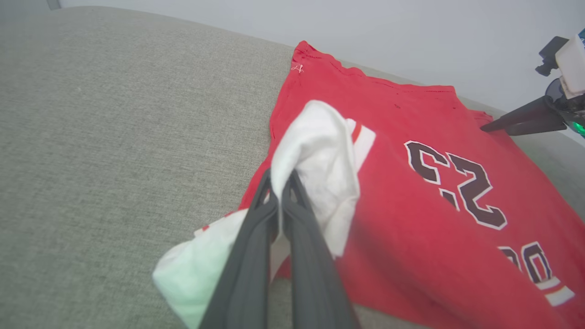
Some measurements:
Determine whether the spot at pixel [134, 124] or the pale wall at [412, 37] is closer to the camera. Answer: the spot at pixel [134, 124]
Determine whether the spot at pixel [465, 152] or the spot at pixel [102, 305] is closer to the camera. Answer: the spot at pixel [102, 305]
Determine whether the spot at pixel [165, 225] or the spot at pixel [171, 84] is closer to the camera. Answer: the spot at pixel [165, 225]
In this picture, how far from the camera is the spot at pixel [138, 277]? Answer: 110 millimetres
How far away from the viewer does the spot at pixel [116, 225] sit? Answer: 121 millimetres
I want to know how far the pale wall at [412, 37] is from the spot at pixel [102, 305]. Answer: 655 millimetres
